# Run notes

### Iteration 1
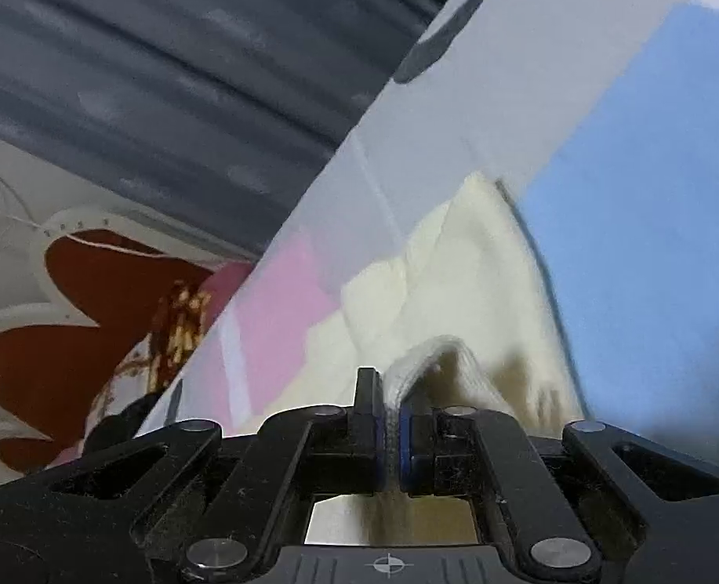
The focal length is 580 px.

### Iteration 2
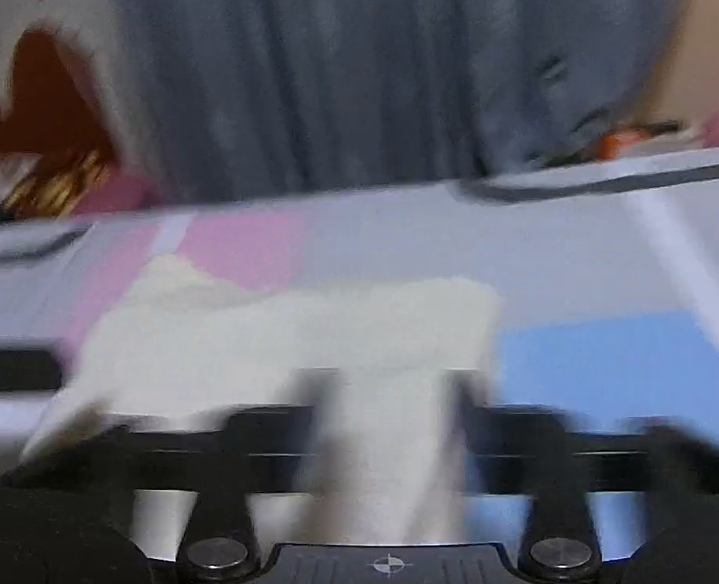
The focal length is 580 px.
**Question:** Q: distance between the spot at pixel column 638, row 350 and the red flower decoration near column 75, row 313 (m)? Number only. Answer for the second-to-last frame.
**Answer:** 1.648

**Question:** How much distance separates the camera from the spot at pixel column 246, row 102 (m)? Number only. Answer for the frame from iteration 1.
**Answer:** 1.171

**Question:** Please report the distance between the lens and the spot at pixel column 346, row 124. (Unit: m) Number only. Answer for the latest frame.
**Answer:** 1.262

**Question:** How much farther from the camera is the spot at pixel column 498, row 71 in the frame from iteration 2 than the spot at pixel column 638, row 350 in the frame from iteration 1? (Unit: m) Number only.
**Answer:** 0.928

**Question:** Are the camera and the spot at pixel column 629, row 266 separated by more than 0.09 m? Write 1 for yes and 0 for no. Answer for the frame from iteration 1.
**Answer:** 1

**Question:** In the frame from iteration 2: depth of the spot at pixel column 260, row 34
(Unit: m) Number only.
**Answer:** 1.146

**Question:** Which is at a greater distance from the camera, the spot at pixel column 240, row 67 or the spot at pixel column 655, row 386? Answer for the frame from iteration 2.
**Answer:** spot at pixel column 240, row 67

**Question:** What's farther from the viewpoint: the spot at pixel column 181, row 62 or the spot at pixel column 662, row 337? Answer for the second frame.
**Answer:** spot at pixel column 181, row 62

